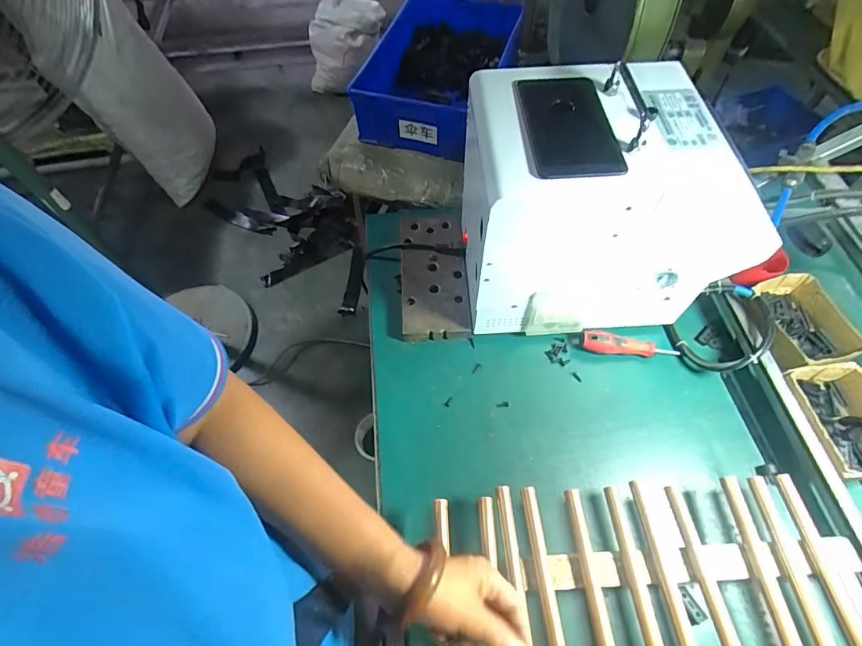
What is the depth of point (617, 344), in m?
0.628
